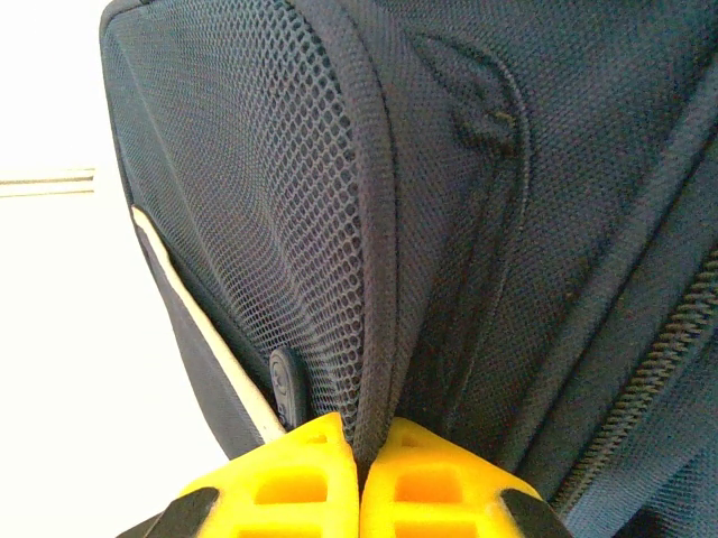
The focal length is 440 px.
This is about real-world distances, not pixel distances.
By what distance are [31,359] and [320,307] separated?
2.101 ft

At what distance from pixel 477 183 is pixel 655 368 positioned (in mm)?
45

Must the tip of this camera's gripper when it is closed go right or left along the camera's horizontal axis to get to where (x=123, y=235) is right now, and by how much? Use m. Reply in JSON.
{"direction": "left", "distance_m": 0.316}

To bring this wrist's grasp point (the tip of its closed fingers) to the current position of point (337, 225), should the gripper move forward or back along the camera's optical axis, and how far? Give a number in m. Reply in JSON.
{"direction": "back", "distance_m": 0.023}

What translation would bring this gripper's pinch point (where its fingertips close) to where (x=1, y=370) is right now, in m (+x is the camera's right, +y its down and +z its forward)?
(-0.445, 0.090, 0.441)

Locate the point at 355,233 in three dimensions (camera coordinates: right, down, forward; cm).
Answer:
(-0.1, -0.5, 6.7)

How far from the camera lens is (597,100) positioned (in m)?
0.067

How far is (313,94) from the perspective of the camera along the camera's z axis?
0.067 m

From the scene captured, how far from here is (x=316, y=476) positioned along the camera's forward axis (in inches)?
2.77

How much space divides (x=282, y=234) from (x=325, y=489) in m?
0.046

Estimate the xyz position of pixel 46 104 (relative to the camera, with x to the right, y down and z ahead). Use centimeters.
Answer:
(-35.4, -18.4, 48.7)

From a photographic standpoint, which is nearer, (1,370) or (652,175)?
(652,175)

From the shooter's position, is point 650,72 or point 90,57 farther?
point 90,57

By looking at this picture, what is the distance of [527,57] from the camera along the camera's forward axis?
7.0cm

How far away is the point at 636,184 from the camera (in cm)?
7.0

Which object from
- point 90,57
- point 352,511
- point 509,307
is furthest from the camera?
point 90,57

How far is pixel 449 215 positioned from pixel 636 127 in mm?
32

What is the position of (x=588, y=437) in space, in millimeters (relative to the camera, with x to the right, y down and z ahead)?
(45, 33, 86)

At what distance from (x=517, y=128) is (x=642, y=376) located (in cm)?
4.9

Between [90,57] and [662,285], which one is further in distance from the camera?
[90,57]

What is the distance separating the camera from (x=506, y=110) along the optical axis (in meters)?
0.071

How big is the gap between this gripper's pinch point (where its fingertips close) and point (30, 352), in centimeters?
63.4

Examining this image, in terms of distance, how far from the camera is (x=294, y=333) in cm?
9.4

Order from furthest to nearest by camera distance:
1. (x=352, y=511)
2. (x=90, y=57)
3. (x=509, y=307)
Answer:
1. (x=90, y=57)
2. (x=509, y=307)
3. (x=352, y=511)

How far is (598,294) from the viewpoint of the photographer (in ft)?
0.248

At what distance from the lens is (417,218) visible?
2.74 inches

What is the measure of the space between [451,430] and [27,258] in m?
0.683
